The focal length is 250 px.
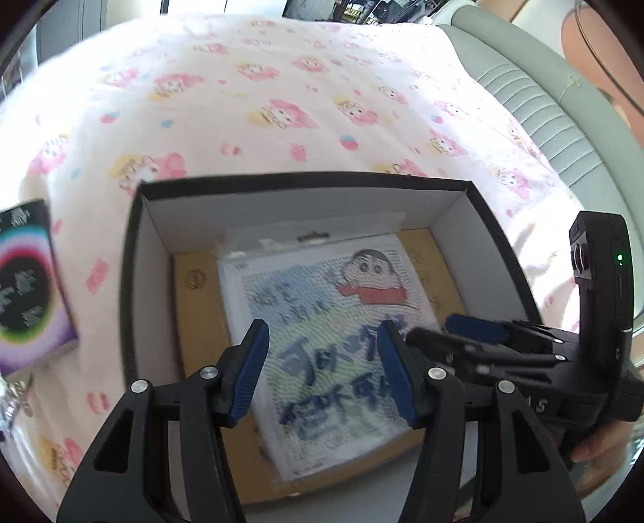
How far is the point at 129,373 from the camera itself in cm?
7.8

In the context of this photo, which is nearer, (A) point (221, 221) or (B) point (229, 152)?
(A) point (221, 221)

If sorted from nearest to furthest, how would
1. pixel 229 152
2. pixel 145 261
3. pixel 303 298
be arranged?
pixel 145 261, pixel 303 298, pixel 229 152

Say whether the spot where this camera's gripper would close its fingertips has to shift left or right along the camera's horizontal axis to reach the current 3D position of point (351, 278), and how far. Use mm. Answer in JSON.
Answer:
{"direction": "right", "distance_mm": 28}

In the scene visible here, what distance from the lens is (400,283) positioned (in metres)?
0.217

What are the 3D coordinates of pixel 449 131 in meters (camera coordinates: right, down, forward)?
(0.289, -0.291, 0.434)

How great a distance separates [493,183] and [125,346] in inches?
21.33

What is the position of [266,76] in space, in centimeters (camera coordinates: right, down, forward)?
(-9.9, -35.5, 36.5)

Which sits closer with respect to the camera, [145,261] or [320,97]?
[145,261]

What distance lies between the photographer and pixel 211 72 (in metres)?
0.325

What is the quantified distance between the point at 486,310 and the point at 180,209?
0.297m

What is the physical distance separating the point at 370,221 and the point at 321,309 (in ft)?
0.326

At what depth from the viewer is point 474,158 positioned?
398 millimetres

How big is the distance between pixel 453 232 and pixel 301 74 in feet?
1.422

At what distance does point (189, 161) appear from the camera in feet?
0.783

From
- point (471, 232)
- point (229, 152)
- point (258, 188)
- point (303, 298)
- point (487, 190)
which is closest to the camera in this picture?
point (258, 188)

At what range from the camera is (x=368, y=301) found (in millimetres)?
197

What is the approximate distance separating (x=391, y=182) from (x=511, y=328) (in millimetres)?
156

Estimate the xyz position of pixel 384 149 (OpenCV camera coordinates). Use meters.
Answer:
(0.104, -0.180, 0.354)

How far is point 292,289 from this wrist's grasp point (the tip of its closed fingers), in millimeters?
59

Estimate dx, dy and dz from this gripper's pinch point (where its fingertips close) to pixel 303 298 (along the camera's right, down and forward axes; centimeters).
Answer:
(-1.1, -0.9, 5.2)

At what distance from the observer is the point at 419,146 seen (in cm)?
39.5

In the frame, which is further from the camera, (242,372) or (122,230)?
(122,230)

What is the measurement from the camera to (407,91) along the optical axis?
0.494 m

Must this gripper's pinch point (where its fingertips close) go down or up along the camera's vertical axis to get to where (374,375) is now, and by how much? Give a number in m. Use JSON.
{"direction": "down", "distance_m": 0.051}

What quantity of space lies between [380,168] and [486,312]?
0.235 meters

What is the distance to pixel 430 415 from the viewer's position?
2.37 inches
